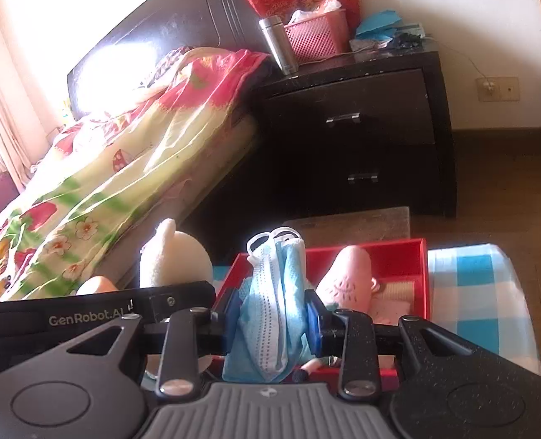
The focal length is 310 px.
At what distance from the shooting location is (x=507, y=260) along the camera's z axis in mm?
344

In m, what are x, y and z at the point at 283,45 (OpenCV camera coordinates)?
(0.037, -0.500, 0.797)

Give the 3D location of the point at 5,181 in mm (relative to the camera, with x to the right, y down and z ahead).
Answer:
(-2274, -337, 1936)

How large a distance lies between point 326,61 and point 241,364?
88.0 cm

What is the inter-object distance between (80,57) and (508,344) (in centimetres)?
229.6

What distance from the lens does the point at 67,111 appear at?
6.078 feet

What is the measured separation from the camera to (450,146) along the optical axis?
2.222 feet

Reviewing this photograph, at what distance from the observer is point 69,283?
0.44m

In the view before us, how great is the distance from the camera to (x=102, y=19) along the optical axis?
129.0cm

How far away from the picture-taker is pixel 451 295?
351mm

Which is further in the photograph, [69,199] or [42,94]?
[42,94]

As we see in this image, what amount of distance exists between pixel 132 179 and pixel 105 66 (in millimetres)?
1241

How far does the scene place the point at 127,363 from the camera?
67mm

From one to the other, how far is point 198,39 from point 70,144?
0.79 m

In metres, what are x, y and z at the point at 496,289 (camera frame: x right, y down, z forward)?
(0.292, 0.090, 0.318)

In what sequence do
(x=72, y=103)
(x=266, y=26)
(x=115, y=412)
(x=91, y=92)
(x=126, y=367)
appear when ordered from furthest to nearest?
(x=72, y=103)
(x=91, y=92)
(x=266, y=26)
(x=126, y=367)
(x=115, y=412)

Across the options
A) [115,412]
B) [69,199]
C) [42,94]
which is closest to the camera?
[115,412]

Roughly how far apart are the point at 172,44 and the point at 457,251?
1286mm

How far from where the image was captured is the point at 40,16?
4.649ft

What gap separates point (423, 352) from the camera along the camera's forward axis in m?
0.07

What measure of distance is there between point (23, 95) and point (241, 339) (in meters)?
3.24

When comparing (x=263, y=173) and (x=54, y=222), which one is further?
(x=263, y=173)
